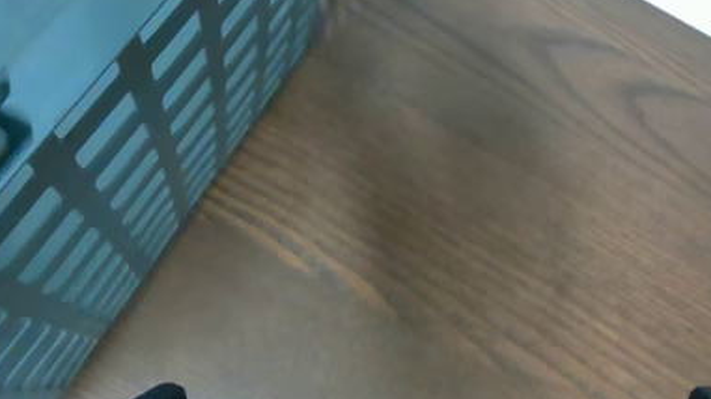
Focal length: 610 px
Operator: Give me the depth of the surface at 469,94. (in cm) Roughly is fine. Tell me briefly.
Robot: 46cm from the camera.
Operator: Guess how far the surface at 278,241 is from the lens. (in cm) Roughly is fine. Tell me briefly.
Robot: Roughly 41cm.
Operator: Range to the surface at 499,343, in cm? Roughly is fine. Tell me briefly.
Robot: 40cm from the camera.
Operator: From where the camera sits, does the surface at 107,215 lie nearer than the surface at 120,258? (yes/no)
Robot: yes
